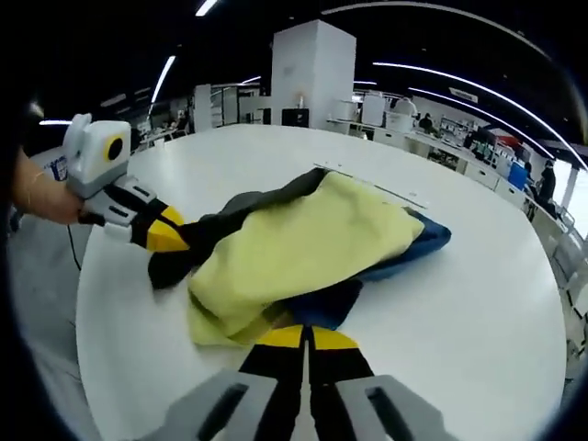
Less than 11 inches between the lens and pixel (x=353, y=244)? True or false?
True.
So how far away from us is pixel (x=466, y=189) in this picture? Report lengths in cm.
46.8 centimetres.
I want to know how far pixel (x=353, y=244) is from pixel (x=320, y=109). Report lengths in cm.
281.1 centimetres.
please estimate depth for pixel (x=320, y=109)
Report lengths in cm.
231.3 centimetres.
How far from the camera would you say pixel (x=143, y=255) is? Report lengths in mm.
192 millimetres.
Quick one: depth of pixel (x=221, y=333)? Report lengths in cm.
12.6 centimetres.
